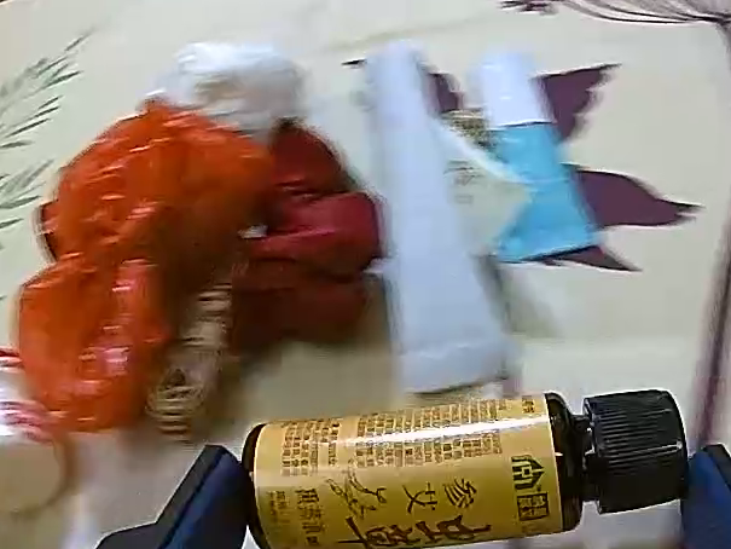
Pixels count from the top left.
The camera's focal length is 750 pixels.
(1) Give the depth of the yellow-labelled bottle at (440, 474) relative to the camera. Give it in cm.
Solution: 11 centimetres
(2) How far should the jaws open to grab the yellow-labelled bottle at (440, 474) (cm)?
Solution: 2 centimetres
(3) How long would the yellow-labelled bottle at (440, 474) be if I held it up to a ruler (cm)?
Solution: 7 centimetres
